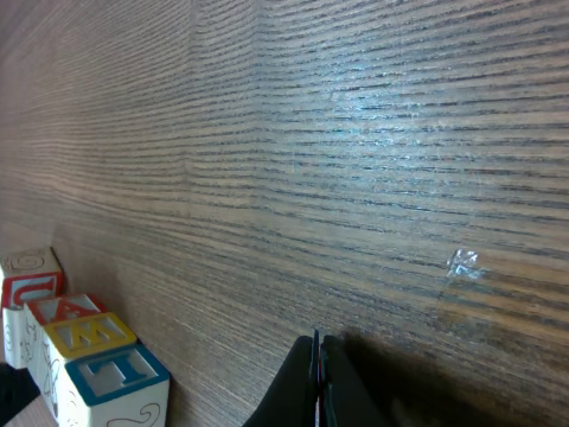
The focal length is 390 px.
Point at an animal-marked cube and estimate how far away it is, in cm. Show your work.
Pixel: (116, 389)
Endpoints: (61, 385), (168, 385)
Apparent size = 168 - 61 = 107 px
Real size: about 3.9 cm
Distance = focal length * real size / apparent size = 390 * 3.9 / 107 = 14.2 cm
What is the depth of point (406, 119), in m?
0.08
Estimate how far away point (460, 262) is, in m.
0.08
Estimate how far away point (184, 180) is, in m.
0.14
